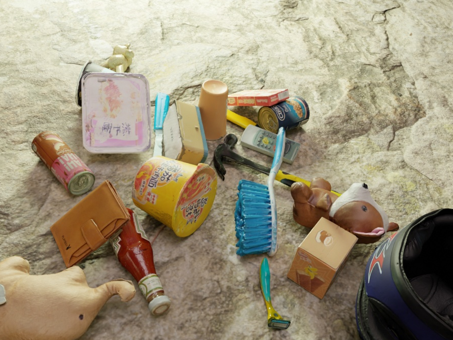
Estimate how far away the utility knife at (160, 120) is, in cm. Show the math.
Edge pixels: (163, 93), (154, 156)
Real span across the line of sight: about 14.7 cm
Span in the image = sqrt((163 - 154)^2 + (156 - 93)^2) = 64 px
Focal length: about 470 px
Depth = focal length * real span / span in the image = 470 * 14.7 / 64 = 108.0 cm
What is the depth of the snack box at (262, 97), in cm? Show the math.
Edge pixels: (227, 98), (289, 97)
Real span across the line of sight: about 15.1 cm
Span in the image = sqrt((289 - 227)^2 + (98 - 97)^2) = 62 px
Depth = focal length * real span / span in the image = 470 * 15.1 / 62 = 114.5 cm
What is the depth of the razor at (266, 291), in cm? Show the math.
Edge pixels: (261, 261), (285, 329)
Real span across the line of sight: about 12.5 cm
Span in the image = sqrt((285 - 261)^2 + (329 - 261)^2) = 72 px
Depth = focal length * real span / span in the image = 470 * 12.5 / 72 = 81.6 cm
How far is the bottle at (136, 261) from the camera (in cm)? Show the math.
Edge pixels: (122, 227), (165, 312)
Real span across the line of sight: about 16.1 cm
Span in the image = sqrt((165 - 122)^2 + (312 - 227)^2) = 95 px
Depth = focal length * real span / span in the image = 470 * 16.1 / 95 = 79.7 cm
